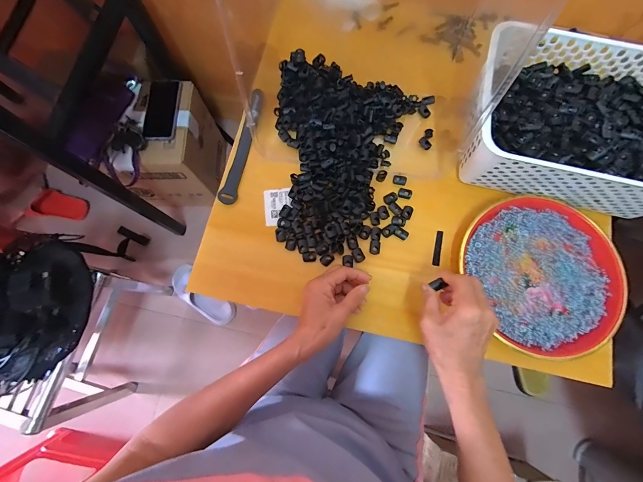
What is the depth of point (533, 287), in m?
0.410
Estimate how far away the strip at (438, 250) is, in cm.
44.6
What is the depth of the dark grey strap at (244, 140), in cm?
47.5
